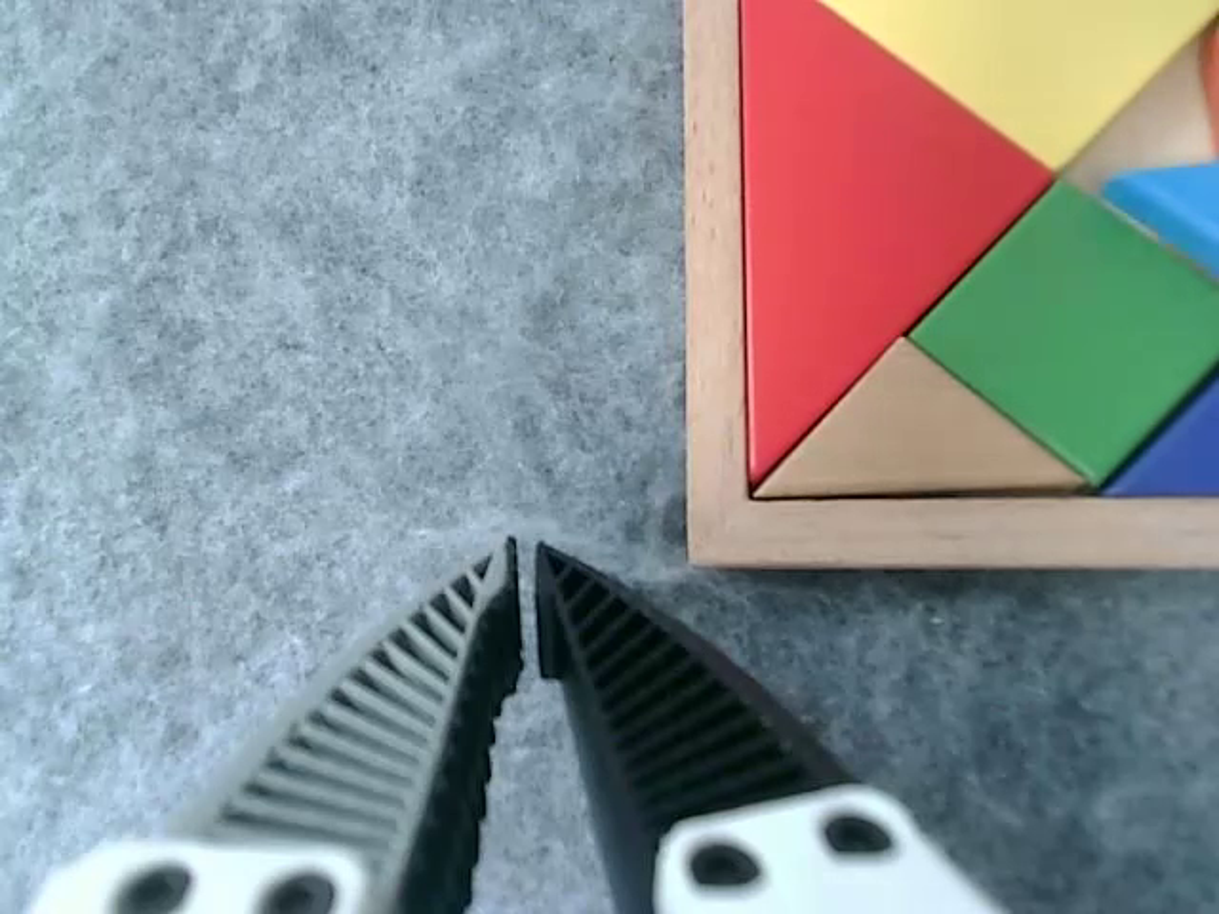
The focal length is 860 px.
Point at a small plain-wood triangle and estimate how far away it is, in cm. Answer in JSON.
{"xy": [917, 437], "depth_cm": 13.2}
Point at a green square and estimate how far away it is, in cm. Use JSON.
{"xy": [1079, 326], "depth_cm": 13.1}
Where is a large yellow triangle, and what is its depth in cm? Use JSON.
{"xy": [1027, 59], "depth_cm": 14.1}
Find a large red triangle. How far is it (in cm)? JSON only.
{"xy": [839, 229], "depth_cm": 14.0}
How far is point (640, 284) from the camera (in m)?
0.156
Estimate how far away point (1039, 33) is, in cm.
14.2
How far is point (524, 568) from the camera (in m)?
0.150
